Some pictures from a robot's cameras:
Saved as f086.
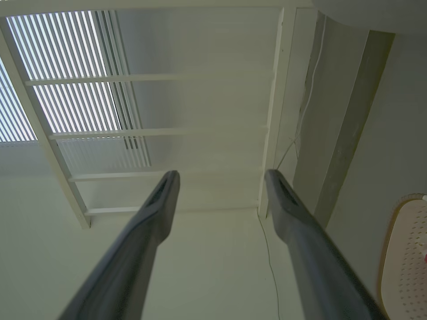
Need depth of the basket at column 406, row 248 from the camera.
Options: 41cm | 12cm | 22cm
41cm
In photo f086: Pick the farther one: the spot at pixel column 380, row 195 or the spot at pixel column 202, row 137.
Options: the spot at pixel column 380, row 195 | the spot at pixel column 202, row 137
the spot at pixel column 202, row 137
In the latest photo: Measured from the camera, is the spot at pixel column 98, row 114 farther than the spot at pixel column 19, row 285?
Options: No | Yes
No
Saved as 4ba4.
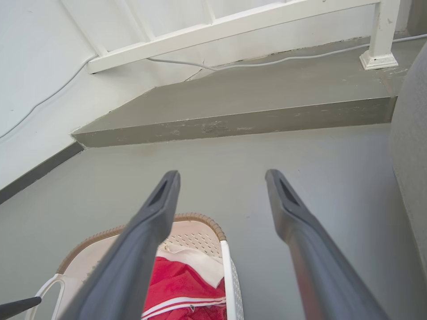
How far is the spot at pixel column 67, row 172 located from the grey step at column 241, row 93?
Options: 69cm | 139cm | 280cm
69cm
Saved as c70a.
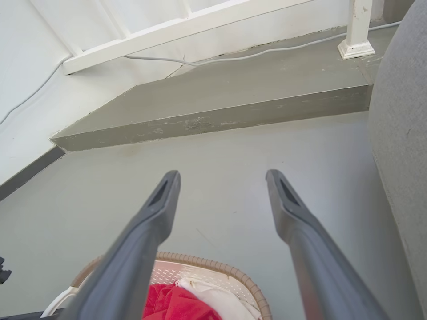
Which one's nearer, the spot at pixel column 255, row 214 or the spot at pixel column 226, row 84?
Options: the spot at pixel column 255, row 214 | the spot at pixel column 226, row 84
the spot at pixel column 255, row 214
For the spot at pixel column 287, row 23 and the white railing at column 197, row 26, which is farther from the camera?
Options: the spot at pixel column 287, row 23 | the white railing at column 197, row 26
the spot at pixel column 287, row 23
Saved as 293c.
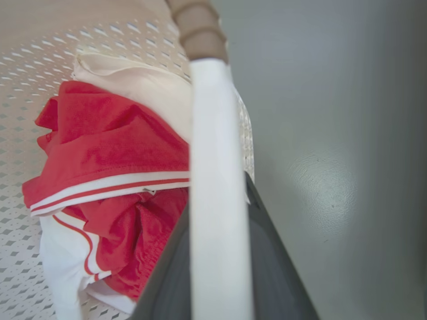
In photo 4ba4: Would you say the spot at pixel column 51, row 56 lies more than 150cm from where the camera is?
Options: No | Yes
No
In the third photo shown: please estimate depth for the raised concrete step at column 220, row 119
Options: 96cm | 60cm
60cm
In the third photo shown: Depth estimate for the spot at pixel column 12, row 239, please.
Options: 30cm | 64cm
64cm
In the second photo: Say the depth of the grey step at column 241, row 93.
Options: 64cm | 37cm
64cm
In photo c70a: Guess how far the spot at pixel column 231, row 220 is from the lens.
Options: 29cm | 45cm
45cm
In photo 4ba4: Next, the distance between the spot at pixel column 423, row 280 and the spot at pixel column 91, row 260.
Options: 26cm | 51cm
51cm
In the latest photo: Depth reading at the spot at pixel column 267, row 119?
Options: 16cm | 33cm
33cm
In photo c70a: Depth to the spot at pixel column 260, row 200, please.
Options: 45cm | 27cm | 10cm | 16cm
45cm
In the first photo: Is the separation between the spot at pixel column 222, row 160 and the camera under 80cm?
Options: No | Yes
No
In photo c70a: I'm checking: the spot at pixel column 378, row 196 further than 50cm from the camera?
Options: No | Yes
No
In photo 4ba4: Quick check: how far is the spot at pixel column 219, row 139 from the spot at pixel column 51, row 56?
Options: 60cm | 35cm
60cm
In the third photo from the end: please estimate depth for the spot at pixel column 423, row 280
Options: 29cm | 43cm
29cm
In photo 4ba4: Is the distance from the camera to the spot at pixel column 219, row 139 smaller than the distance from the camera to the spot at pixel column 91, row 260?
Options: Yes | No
No
